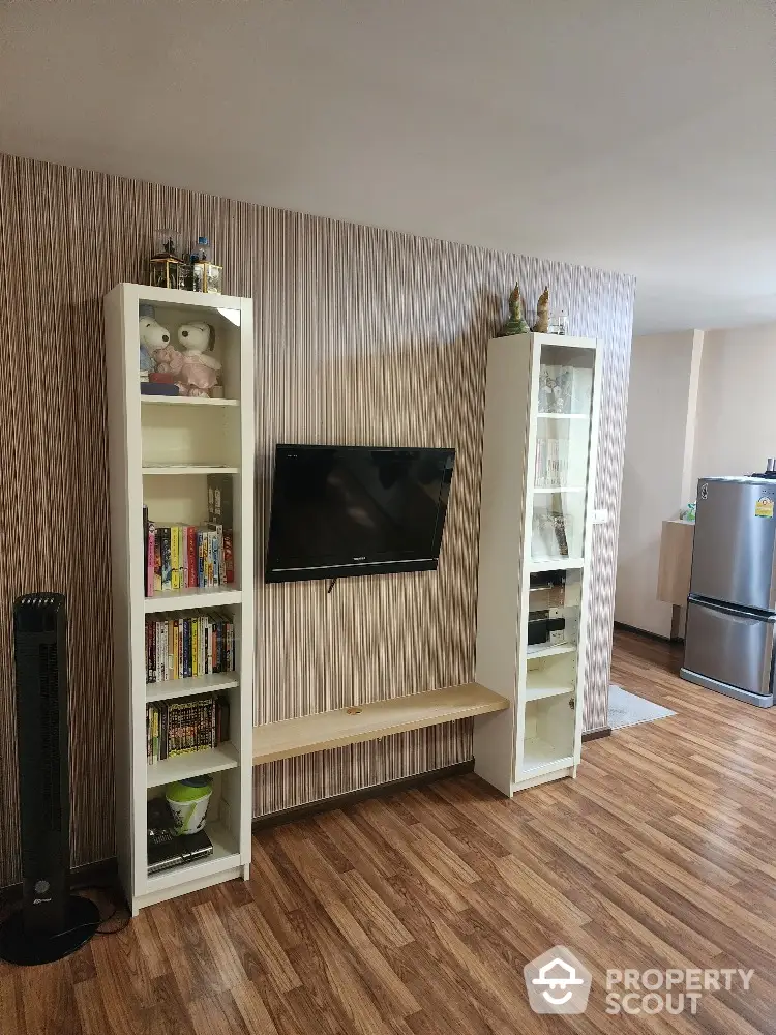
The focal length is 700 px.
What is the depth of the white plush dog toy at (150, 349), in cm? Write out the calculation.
Endpoints: (145, 315), (147, 382)
Physical size ≈ 23.4 cm
Size in the image = √((147 − 145)² + (382 − 315)²) = 67 px
Depth = focal length × physical size ÷ size in the image = 700 × 23.4 ÷ 67 = 244.5 cm
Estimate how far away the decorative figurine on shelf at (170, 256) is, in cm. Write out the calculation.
Endpoints: (168, 230), (168, 289)
Physical size ≈ 20.8 cm
Size in the image = 289 − 230 = 59 px
Depth = focal length × physical size ÷ size in the image = 700 × 20.8 ÷ 59 = 246.8 cm
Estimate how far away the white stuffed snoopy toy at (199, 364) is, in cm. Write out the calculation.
Endpoints: (197, 321), (204, 396)
Physical size ≈ 27.6 cm
Size in the image = √((204 − 197)² + (396 − 321)²) = 75 px
Depth = focal length × physical size ÷ size in the image = 700 × 27.6 ÷ 75 = 257.6 cm
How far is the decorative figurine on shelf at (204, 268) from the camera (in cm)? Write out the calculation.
Endpoints: (204, 236), (209, 293)
Physical size ≈ 20.7 cm
Size in the image = √((209 − 204)² + (293 − 236)²) = 57 px
Depth = focal length × physical size ÷ size in the image = 700 × 20.7 ÷ 57 = 254.2 cm
